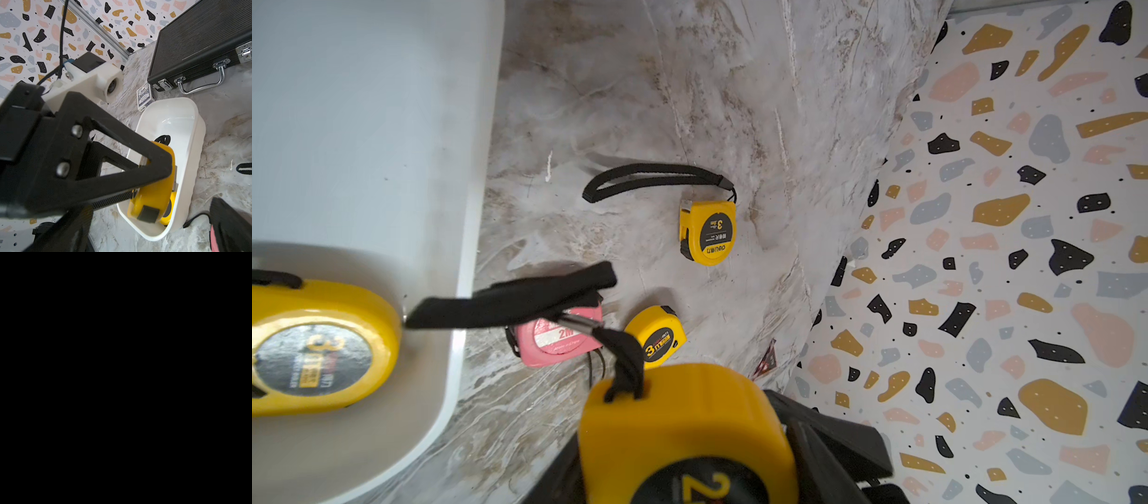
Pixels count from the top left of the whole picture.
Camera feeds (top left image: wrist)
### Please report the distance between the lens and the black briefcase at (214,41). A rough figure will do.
It's 26 centimeters away.

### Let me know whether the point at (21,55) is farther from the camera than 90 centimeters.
No

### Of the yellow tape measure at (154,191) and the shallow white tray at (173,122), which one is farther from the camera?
It would be the shallow white tray.

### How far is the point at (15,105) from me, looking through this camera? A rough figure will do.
It's about 9 centimeters away.

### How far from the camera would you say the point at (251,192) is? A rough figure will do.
Looks like 18 centimeters.

